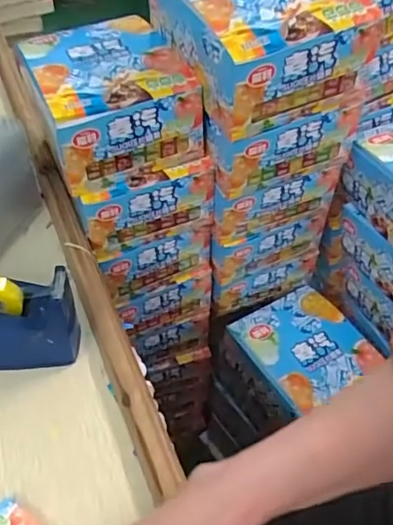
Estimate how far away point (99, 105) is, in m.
0.540
